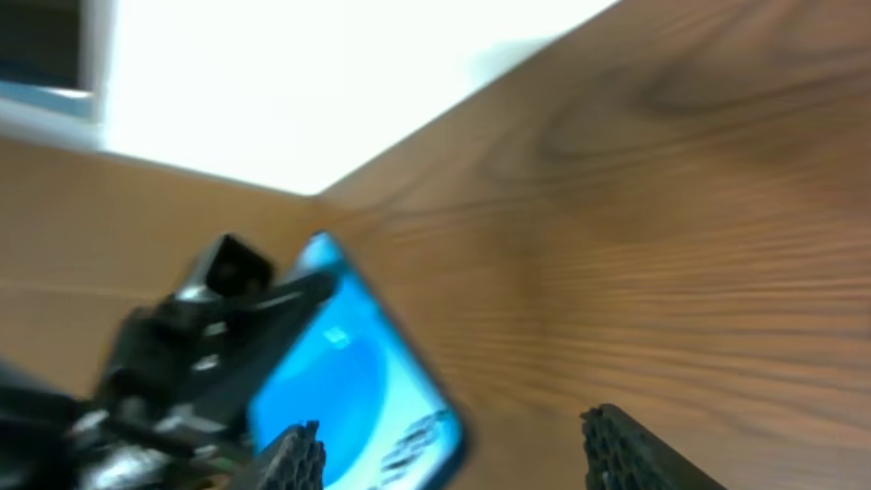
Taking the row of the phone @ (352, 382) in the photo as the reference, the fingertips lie below it.
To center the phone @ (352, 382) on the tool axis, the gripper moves 3.0 cm to the left and 3.6 cm down.
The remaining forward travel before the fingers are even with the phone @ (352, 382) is 7.1 cm.
